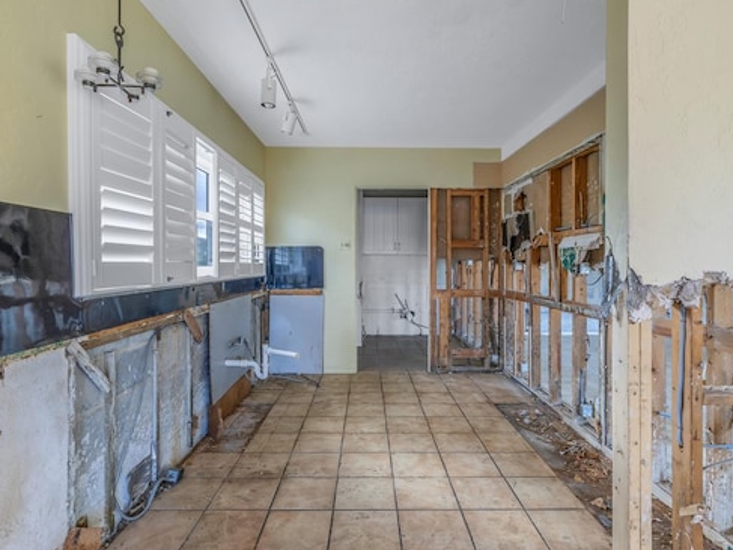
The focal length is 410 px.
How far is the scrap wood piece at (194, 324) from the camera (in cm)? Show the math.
Edges: (184, 310), (202, 342)
Physical size: about 25.8 cm
Apparent size = sqrt((202 - 184)^2 + (342 - 310)^2) = 37 px
Depth = focal length * physical size / apparent size = 410 * 25.8 / 37 = 285.9 cm
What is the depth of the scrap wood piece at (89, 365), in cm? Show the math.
Edges: (69, 342), (109, 393)
Physical size: about 28.0 cm
Apparent size = sqrt((109 - 69)^2 + (393 - 342)^2) = 65 px
Depth = focal length * physical size / apparent size = 410 * 28.0 / 65 = 176.6 cm
